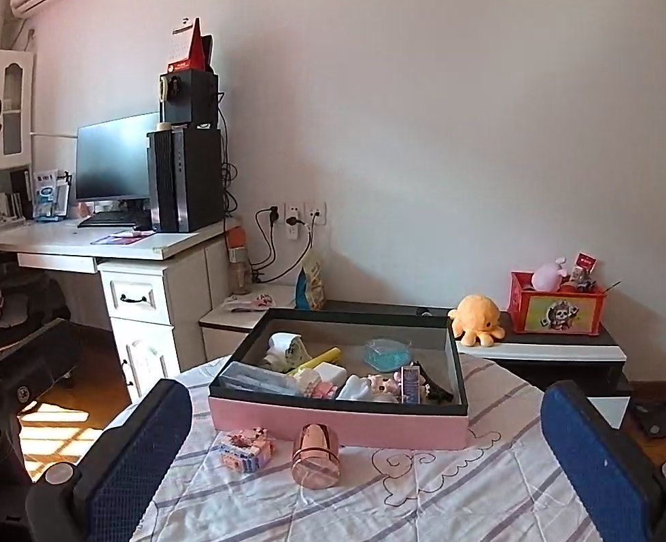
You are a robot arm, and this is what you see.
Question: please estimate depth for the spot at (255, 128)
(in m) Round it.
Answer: 1.61 m

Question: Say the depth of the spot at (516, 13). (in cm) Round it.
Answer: 125 cm

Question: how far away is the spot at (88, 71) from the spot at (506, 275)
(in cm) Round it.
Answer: 224 cm

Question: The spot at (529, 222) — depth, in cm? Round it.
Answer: 144 cm

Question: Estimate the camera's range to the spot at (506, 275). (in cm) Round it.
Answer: 152 cm

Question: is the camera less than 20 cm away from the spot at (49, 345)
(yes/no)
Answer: yes

